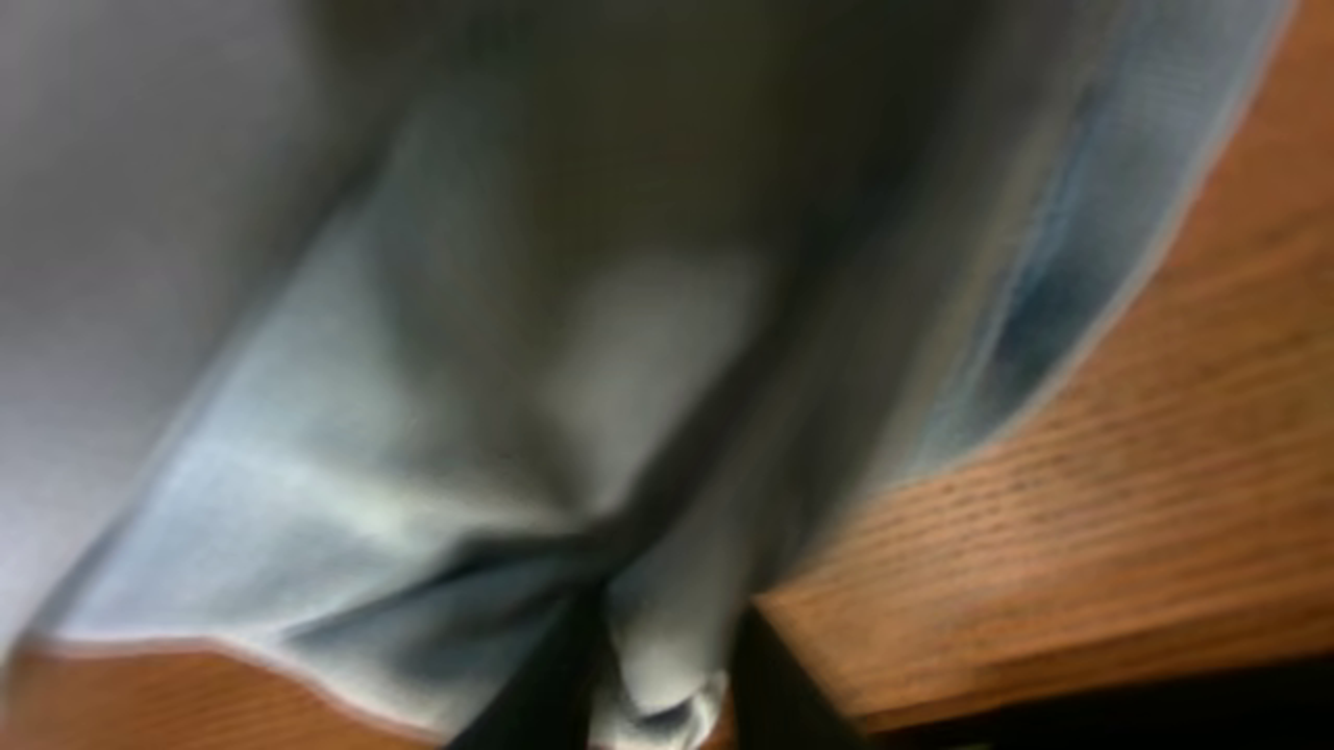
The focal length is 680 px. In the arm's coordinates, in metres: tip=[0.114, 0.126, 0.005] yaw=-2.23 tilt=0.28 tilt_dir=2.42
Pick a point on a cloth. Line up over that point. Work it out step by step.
Cloth: pixel (640, 267)
Where the gripper would land: (659, 608)
Offset right in the image ≈ -0.002 m
Offset up in the image ≈ 0.047 m
Image right, in the arm's axes = (cos(yaw), sin(yaw)) = (cos(-2.23), sin(-2.23)) = (-0.612, -0.790)
Image up, in the arm's axes = (-sin(yaw), cos(yaw)) = (0.790, -0.612)
Move = offset right · image right + offset up · image up = -0.002 · (-0.612, -0.790) + 0.047 · (0.790, -0.612) = (0.038, -0.027) m
Goal = tip + move = (0.114, 0.126) + (0.038, -0.027) = (0.152, 0.099) m
Distance to move = √(0.038² + (-0.027)²) = 0.047 m
Lined up before moving (within 0.02 m)? 0.047 ≥ 0.02, so no
